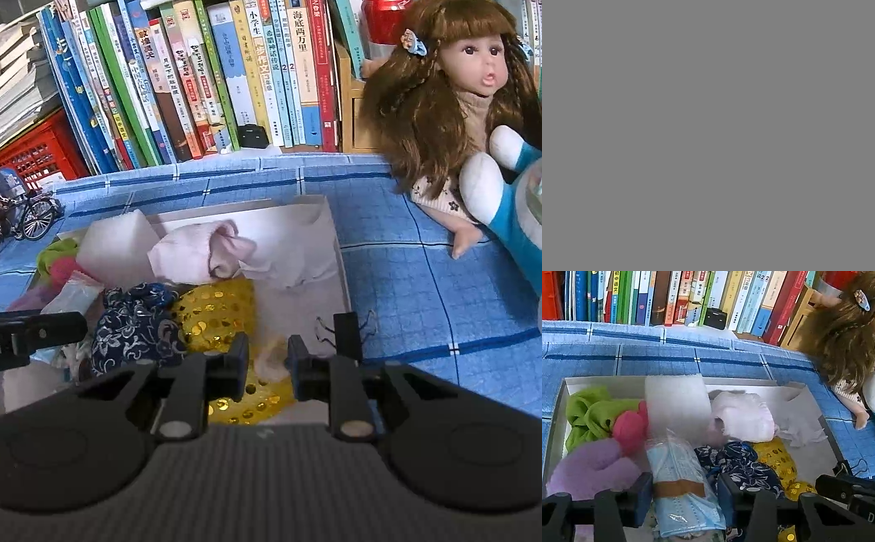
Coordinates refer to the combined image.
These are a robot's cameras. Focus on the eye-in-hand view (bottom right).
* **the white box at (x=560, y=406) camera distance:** 21.8 cm
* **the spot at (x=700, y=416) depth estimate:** 21.8 cm
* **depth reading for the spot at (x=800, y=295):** 37.3 cm
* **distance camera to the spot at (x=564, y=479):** 14.2 cm
